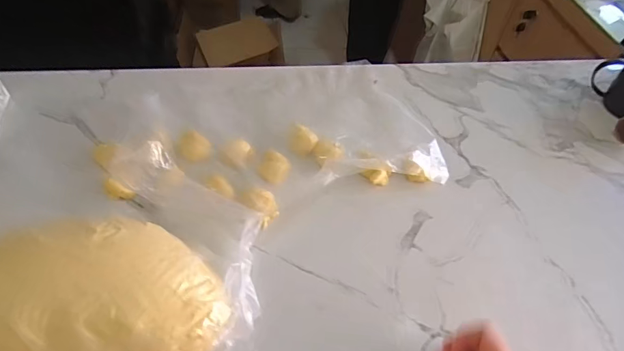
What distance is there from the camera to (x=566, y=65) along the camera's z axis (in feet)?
2.485

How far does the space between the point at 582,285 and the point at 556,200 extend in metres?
0.115

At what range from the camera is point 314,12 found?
2.204 meters

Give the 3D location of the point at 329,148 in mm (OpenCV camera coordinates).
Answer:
(24, -37, 571)

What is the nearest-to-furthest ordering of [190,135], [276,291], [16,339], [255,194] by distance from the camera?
1. [16,339]
2. [276,291]
3. [255,194]
4. [190,135]

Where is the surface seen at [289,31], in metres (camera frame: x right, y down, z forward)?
(-0.115, -0.724, 2.069)

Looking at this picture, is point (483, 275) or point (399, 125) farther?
point (399, 125)

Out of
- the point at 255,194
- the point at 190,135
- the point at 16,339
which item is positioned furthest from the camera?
the point at 190,135

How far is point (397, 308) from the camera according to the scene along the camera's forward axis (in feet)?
1.462

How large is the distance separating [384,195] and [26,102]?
534mm

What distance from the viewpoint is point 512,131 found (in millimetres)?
635

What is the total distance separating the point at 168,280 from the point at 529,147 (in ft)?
1.730

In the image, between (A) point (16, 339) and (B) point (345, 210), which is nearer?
(A) point (16, 339)

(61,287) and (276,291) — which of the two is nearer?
(61,287)

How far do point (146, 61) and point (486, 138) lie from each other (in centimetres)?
116.3

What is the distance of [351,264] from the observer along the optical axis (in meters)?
0.482

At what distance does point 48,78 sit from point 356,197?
49.8 cm

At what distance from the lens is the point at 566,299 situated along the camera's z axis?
1.503 ft

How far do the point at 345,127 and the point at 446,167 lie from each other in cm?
15.2

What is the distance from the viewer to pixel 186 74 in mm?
629

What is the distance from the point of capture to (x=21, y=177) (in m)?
0.601

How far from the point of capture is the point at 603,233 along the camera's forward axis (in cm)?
51.3

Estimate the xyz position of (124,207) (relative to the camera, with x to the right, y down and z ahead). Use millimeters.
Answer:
(-225, 39, 496)
